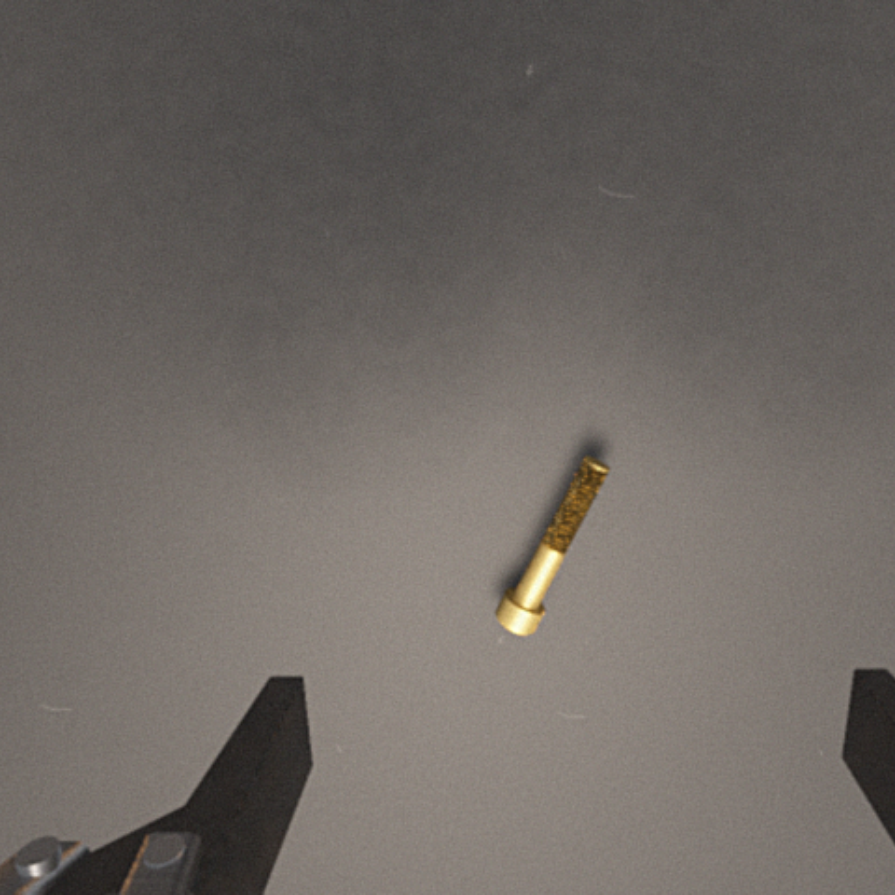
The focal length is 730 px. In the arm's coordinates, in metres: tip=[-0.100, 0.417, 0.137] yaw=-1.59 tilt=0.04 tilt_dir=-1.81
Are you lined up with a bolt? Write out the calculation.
Bolt: at (550, 550)
Spot straight below the gripper: (549, 552)
Offset right in the picture ≈ 0.000 m
Offset up in the picture ≈ 0.001 m
Picture right, in the arm's axes = (cos(yaw), sin(yaw)) = (cos(-1.59), sin(-1.59)) = (-0.019, -1.000)
Picture up, in the arm's axes = (-sin(yaw), cos(yaw)) = (1.000, -0.019)
Move = offset right × picture right + offset up × picture up = 0.000 × (-0.019, -1.000) + 0.001 × (1.000, -0.019) = (0.001, 0.000) m
Target = tip + move = (-0.100, 0.417) + (0.001, 0.000) = (-0.099, 0.417) m
Length of the move = √(0.001² + 0.000²) = 0.001 m
Lined up (within 0.02 m)? 0.001 < 0.02, so yes
